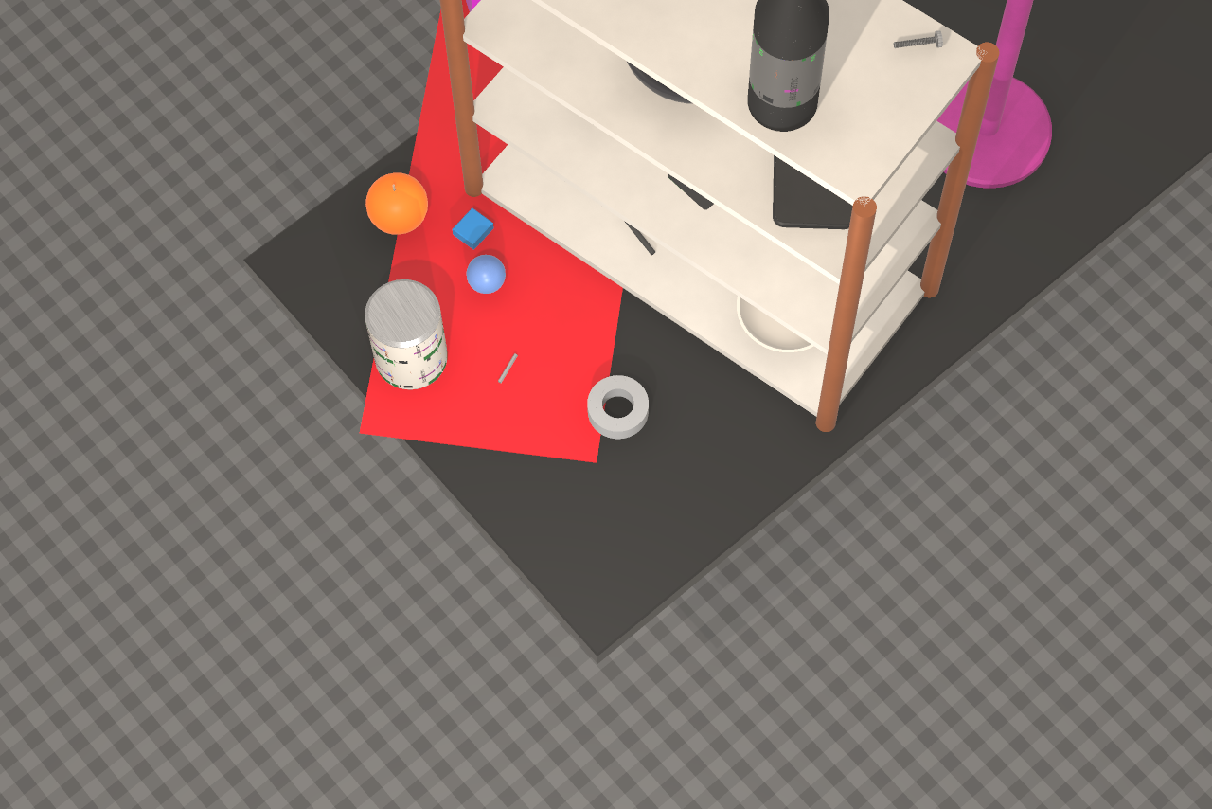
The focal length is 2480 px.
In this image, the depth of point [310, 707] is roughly 3.29 m.
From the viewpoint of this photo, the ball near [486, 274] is 2.52 m away.
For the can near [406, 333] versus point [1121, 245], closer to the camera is the can near [406, 333].
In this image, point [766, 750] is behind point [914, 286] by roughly 0.72 m.
